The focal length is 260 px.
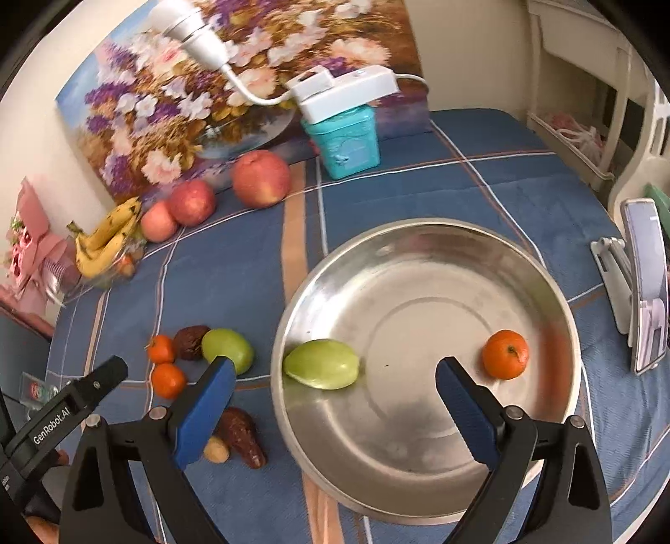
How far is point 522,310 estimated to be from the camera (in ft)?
0.554

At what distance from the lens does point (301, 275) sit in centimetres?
24.2

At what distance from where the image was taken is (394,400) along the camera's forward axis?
0.173 metres

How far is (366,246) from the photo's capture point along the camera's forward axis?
0.698 ft

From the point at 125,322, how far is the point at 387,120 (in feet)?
1.638

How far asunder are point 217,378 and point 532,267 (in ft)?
0.728

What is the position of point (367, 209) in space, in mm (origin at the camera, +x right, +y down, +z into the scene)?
(36, -84, 265)

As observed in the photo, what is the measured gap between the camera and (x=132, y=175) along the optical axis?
321 millimetres

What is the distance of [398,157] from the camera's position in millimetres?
305

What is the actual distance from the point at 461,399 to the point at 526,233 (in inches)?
8.38

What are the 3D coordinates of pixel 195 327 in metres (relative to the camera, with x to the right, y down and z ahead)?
(-0.140, 0.040, 0.232)

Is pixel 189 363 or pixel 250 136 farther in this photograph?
pixel 250 136

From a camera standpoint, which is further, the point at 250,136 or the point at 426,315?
the point at 250,136

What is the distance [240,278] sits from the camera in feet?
0.868

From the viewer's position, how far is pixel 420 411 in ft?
0.537

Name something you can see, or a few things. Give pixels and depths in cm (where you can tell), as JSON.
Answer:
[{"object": "steel bowl", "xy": [418, 321], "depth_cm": 19.8}, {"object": "orange", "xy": [505, 354], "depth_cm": 14.1}, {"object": "green fruit", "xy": [323, 364], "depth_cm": 16.6}, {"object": "stand", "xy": [645, 285]}]

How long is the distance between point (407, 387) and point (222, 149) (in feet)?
1.297

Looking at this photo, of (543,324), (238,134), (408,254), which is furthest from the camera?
(238,134)
